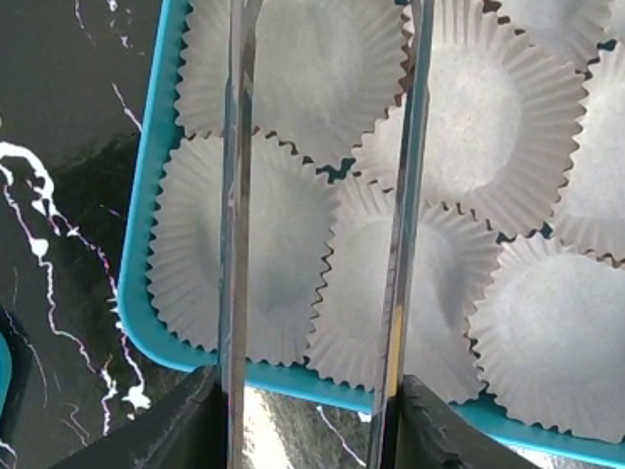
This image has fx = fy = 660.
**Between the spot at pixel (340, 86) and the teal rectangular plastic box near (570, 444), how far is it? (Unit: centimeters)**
Around 13.1 cm.

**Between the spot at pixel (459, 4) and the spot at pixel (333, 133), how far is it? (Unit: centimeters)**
Around 5.5 cm.

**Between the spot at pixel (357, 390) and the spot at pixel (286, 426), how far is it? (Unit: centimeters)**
Around 5.7 cm.

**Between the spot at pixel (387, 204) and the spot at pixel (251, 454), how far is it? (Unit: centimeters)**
Around 11.4 cm.

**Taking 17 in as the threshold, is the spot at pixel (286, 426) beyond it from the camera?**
No.

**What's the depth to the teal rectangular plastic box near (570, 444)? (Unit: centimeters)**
19.3 cm from the camera.

